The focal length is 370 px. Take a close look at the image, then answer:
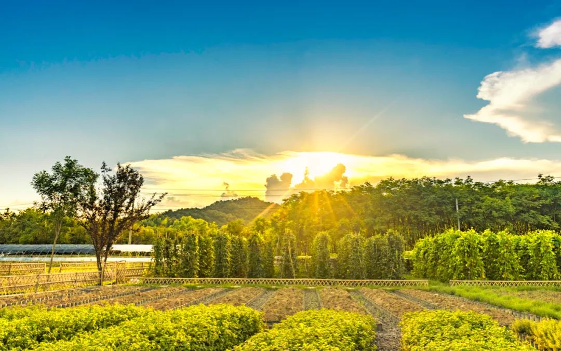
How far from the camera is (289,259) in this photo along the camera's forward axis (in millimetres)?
27422

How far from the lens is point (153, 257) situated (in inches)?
1121

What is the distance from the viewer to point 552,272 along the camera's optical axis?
2461 cm

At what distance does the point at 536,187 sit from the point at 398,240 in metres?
48.7

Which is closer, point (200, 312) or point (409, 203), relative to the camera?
point (200, 312)

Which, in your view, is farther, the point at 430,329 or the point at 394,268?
the point at 394,268

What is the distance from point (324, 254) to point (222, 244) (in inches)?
303

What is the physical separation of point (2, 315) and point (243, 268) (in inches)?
736

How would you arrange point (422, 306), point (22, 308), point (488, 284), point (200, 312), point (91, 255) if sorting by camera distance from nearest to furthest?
point (200, 312)
point (22, 308)
point (422, 306)
point (488, 284)
point (91, 255)

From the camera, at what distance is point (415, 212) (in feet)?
191

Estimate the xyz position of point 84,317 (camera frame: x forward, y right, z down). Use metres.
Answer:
(9.88, -5.23, 3.80)

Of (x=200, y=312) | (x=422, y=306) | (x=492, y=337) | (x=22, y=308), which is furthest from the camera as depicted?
(x=422, y=306)

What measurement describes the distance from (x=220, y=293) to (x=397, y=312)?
10.9 m

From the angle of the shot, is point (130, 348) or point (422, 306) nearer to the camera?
point (130, 348)

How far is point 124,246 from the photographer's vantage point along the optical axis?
57.1 meters

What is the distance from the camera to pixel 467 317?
9.06 metres

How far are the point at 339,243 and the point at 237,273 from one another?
8.06 m

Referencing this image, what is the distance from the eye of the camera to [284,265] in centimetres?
2748

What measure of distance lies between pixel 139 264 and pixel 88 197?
14507 millimetres

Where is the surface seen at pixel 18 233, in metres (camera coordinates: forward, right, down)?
(74.62, -52.84, 11.70)

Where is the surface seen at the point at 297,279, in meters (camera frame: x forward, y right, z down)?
(25.92, 1.22, 7.31)

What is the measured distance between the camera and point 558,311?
13492 millimetres

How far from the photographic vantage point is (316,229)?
2354 inches
